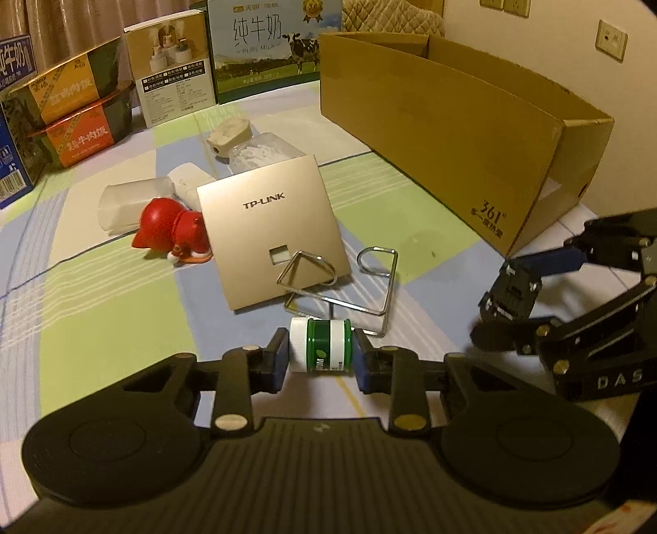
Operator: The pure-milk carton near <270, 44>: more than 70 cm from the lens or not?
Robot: No.
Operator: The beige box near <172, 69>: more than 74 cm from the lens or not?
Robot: No.
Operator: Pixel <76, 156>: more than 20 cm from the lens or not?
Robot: Yes.
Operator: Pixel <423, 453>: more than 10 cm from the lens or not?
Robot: No.
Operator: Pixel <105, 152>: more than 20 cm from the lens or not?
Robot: Yes.
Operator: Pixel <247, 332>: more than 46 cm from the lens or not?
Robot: No.
